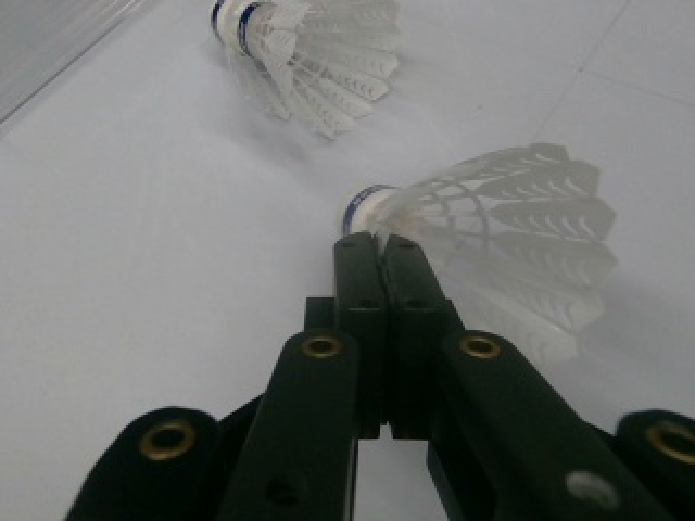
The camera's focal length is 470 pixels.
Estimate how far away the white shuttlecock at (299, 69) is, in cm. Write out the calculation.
Actual span ≈ 8.1 cm
Opposite edges: (235, 69), (392, 69)
Apparent span = 392 - 235 = 157 px
Distance from the camera = focal length * actual span / apparent span = 470 * 8.1 / 157 = 24.2 cm
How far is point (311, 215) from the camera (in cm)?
19.6
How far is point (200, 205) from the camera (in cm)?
20.7
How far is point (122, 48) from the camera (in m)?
0.268
